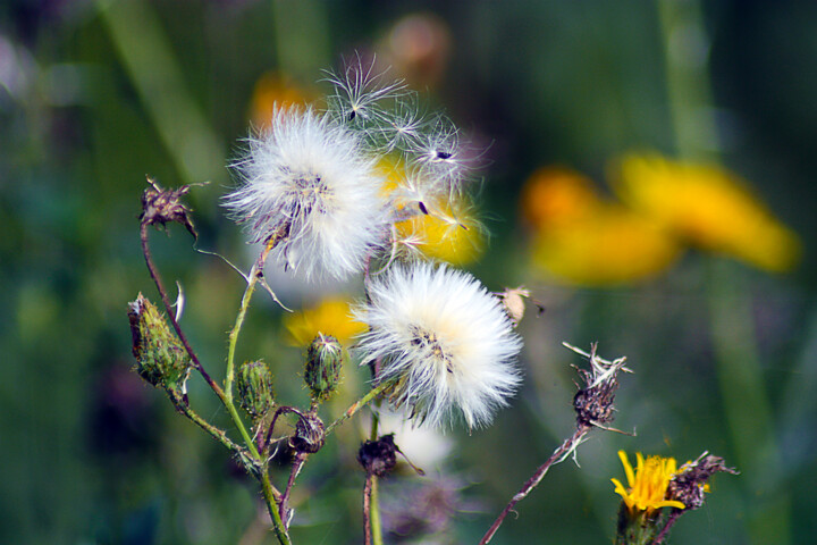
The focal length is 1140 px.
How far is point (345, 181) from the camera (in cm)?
21.2
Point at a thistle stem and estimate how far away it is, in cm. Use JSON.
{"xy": [171, 313], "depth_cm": 18.5}
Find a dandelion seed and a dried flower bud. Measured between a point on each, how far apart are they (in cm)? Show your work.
Dandelion seed: pixel (311, 193), depth ≈ 21.2 cm
Dried flower bud: pixel (156, 345), depth ≈ 19.3 cm
Difference in the image plane ≈ 3.7 cm
Depth difference = 21.2 − 19.3 = 1.9 cm
Distance = √(difference in the image plane² + depth difference²) = √(3.7² + 1.9²) = 4.2 cm
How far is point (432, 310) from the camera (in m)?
0.20
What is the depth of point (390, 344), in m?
0.20
